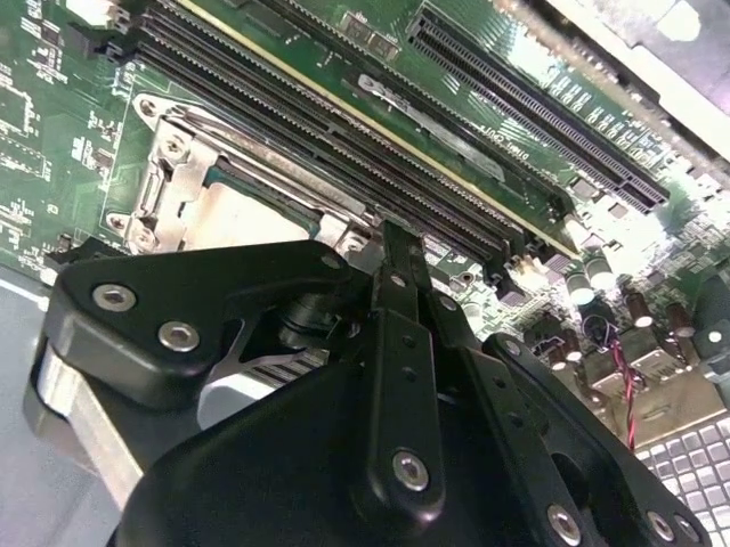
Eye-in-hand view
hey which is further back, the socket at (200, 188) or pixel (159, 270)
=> Looks like the socket at (200, 188).
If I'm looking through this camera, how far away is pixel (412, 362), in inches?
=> 3.3 in.
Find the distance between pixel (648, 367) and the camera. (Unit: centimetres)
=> Looks like 17.2 cm.
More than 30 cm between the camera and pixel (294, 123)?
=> no
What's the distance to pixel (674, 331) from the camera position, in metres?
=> I'd estimate 0.165 m.
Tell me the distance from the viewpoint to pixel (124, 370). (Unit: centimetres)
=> About 6.6 cm.
